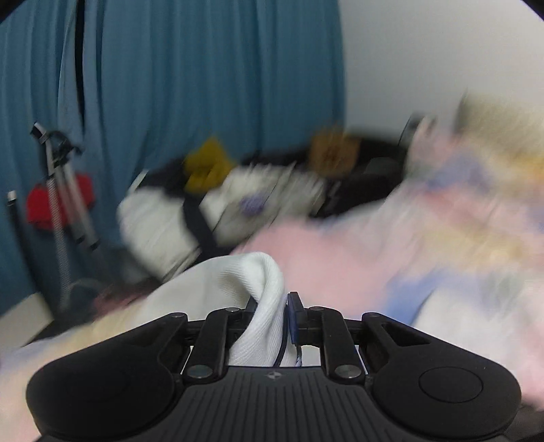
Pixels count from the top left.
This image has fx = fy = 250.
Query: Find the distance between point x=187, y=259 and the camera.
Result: About 83.7 cm
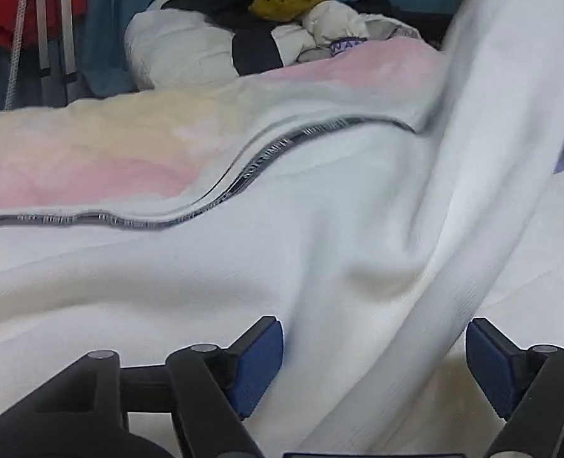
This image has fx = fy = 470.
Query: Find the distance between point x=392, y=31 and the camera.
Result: About 117.4 cm
